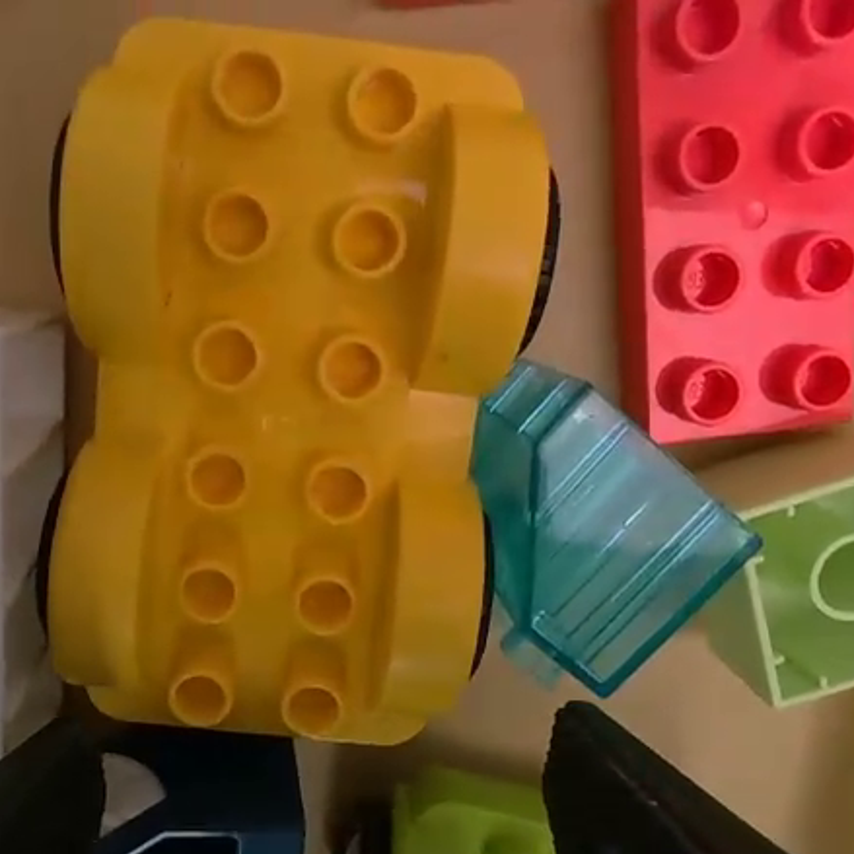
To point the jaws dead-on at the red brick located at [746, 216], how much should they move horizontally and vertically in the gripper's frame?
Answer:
60 millimetres to the right, 58 millimetres up
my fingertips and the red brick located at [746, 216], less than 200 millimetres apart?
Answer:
yes
